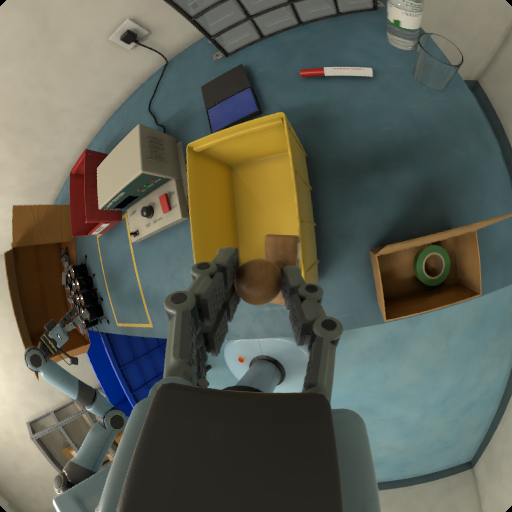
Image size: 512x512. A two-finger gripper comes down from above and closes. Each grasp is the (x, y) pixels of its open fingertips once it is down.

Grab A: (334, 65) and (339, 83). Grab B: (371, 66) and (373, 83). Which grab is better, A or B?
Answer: A

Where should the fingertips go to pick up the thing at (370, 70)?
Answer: [[332, 87], [342, 62]]

